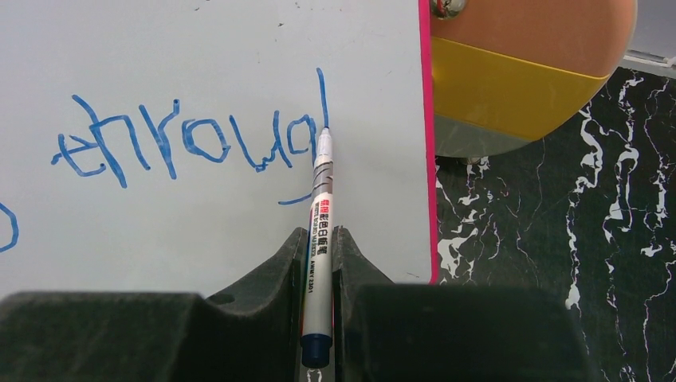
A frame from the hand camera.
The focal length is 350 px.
Depth ordering question: the spot at pixel (93,205) in front of the white marker at (319,239) relative to the camera?
A) No
B) Yes

A

With the spot at pixel (102,79) as zero, what's the depth of the spot at pixel (210,156)?
A) 0.3 centimetres
B) 1.4 centimetres
C) 0.7 centimetres
D) 3.1 centimetres

D

Using depth, how far is the spot at pixel (367,90) from the white marker at (319,239)?
A) 15.9 centimetres
B) 8.8 centimetres

B

Is the spot at pixel (367,90) further back in the scene than the spot at pixel (375,202)?
A) No
B) Yes

A

Give me the depth of the spot at pixel (198,198).
A) 39.1 centimetres
B) 74.5 centimetres
C) 20.5 centimetres

C

I'd like the distance from the camera to the spot at pixel (237,137).
A) 35.9 centimetres
B) 5.0 centimetres
C) 18.6 centimetres
D) 9.6 centimetres

C

dist the spot at pixel (102,79) to the spot at pixel (198,198)?
A) 7.7 centimetres
B) 11.8 centimetres

A

How far apart are the spot at pixel (237,137) and the spot at pixel (93,205) in real space, point to point?
A) 19.7 centimetres
B) 6.5 centimetres
C) 9.4 centimetres
D) 13.6 centimetres

C

